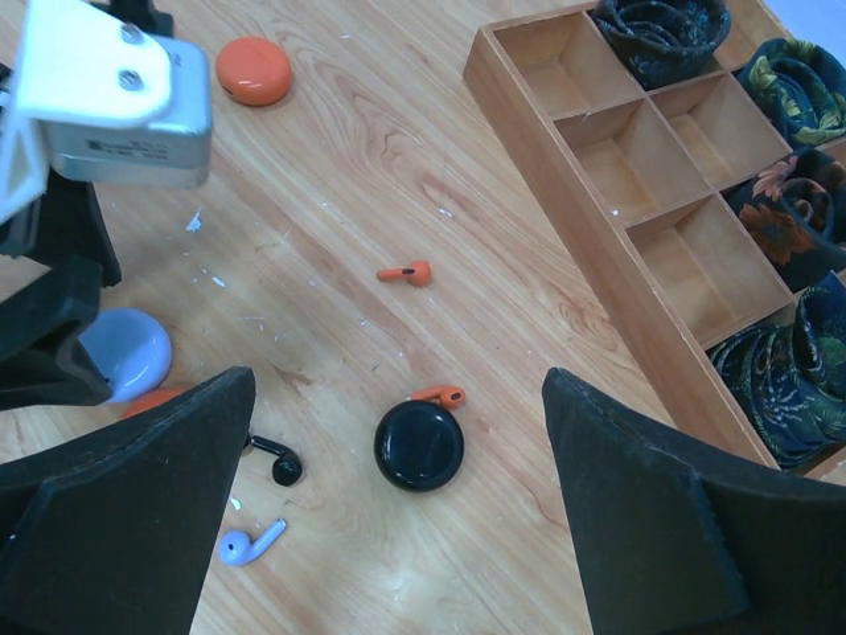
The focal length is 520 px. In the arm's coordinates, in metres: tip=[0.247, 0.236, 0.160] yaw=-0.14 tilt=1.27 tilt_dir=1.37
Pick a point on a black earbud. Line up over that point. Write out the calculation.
Black earbud: pixel (286, 472)
Where the gripper would land: (354, 452)
Offset right in the image: about -0.036 m
Offset up in the image: about -0.013 m
Image right, in the arm's axes = (cos(yaw), sin(yaw)) = (cos(-0.14), sin(-0.14)) = (0.990, -0.140)
Image up, in the arm's axes = (-sin(yaw), cos(yaw)) = (0.140, 0.990)
Move = offset right * image right + offset up * image up = -0.036 * (0.990, -0.140) + (-0.013) * (0.140, 0.990) = (-0.037, -0.008) m
New position = tip + move = (0.247, 0.236) + (-0.037, -0.008) = (0.210, 0.228) m
Distance to move = sqrt((-0.037)^2 + (-0.008)^2) = 0.038 m
Lined up before the move (within 0.02 m)? 0.038 >= 0.02, so no
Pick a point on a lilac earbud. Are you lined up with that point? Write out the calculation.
Lilac earbud: pixel (235, 552)
Where the gripper would land: (354, 452)
Offset right in the image: about -0.056 m
Offset up in the image: about -0.050 m
Image right, in the arm's axes = (cos(yaw), sin(yaw)) = (cos(-0.14), sin(-0.14)) = (0.990, -0.140)
Image up, in the arm's axes = (-sin(yaw), cos(yaw)) = (0.140, 0.990)
Move = offset right * image right + offset up * image up = -0.056 * (0.990, -0.140) + (-0.050) * (0.140, 0.990) = (-0.062, -0.042) m
New position = tip + move = (0.247, 0.236) + (-0.062, -0.042) = (0.185, 0.194) m
Distance to move = sqrt((-0.062)^2 + (-0.042)^2) = 0.075 m
Lined up (within 0.02 m)? 0.075 >= 0.02, so no
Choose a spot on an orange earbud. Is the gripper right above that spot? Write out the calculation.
Orange earbud: pixel (418, 271)
Where the gripper would land: (354, 452)
Offset right in the image: about 0.031 m
Offset up in the image: about 0.107 m
Image right, in the arm's axes = (cos(yaw), sin(yaw)) = (cos(-0.14), sin(-0.14)) = (0.990, -0.140)
Image up, in the arm's axes = (-sin(yaw), cos(yaw)) = (0.140, 0.990)
Move = offset right * image right + offset up * image up = 0.031 * (0.990, -0.140) + 0.107 * (0.140, 0.990) = (0.046, 0.102) m
New position = tip + move = (0.247, 0.236) + (0.046, 0.102) = (0.293, 0.338) m
Distance to move = sqrt(0.046^2 + 0.102^2) = 0.112 m
Lined up (within 0.02 m)? 0.112 >= 0.02, so no
